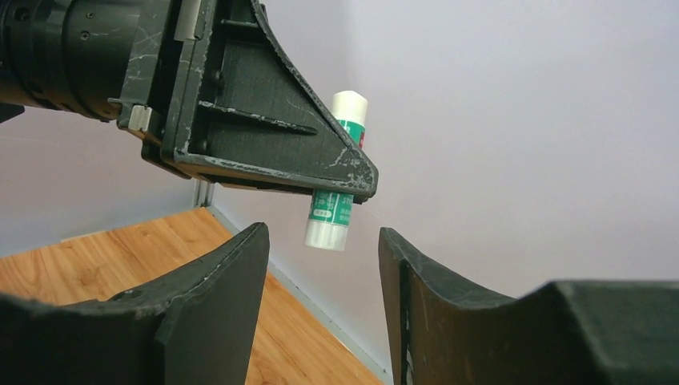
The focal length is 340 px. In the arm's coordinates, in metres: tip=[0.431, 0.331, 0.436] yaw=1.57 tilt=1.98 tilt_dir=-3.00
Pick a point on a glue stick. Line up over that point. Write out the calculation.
Glue stick: pixel (331, 204)
Going straight down, the gripper lands at: (320, 236)
Gap right in the image: about 0.000 m
Gap up in the image: about 0.009 m
Image right, in the arm's axes = (cos(yaw), sin(yaw)) = (cos(1.57), sin(1.57)) = (0.001, 1.000)
Image up, in the arm's axes = (-sin(yaw), cos(yaw)) = (-1.000, 0.001)
Move = gap right * image right + gap up * image up = 0.000 * (0.001, 1.000) + 0.009 * (-1.000, 0.001) = (-0.009, 0.000) m
Goal = tip + move = (0.431, 0.331) + (-0.009, 0.000) = (0.422, 0.331) m
Distance to move = sqrt((-0.009)^2 + 0.000^2) = 0.009 m
Already lined up (within 0.02 m)? 0.009 < 0.02, so yes
